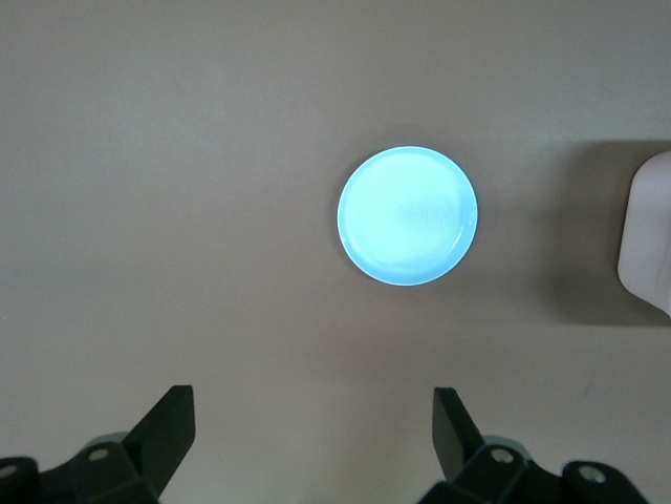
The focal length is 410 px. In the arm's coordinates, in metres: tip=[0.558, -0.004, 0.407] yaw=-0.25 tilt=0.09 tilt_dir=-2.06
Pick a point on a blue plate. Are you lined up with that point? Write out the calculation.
Blue plate: pixel (409, 205)
Where the gripper would land: (337, 249)
Error right in the picture ≈ 0.099 m
Error up in the picture ≈ 0.060 m
Picture right, in the arm's axes = (cos(yaw), sin(yaw)) = (cos(-0.25), sin(-0.25)) = (0.969, -0.247)
Picture up, in the arm's axes = (-sin(yaw), cos(yaw)) = (0.247, 0.969)
Move = error right * picture right + error up * picture up = 0.099 * (0.969, -0.247) + 0.060 * (0.247, 0.969) = (0.111, 0.034) m
New position = tip + move = (0.558, -0.004) + (0.111, 0.034) = (0.669, 0.030) m
Distance to move = sqrt(0.111^2 + 0.034^2) = 0.116 m
Lined up (within 0.02 m)? 0.116 >= 0.02, so no
